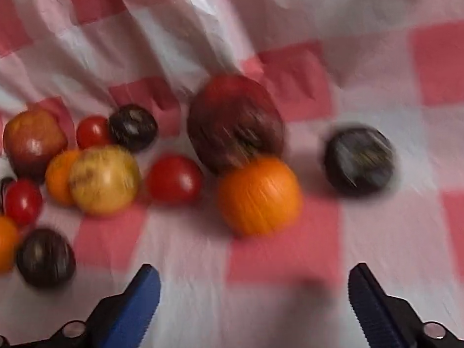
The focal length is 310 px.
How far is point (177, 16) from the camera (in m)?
0.153
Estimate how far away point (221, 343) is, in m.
0.125
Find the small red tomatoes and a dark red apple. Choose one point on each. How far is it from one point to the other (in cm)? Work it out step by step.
Small red tomatoes: at (174, 179), depth ≈ 16.1 cm
Dark red apple: at (235, 123), depth ≈ 14.5 cm
Offset across the image ≈ 4.3 cm
Depth offset = 16.1 - 14.5 = 1.6 cm
Total distance = √(offset across the image² + depth offset²) = √(4.3² + 1.6²) = 4.6 cm
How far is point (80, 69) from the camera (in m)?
0.196
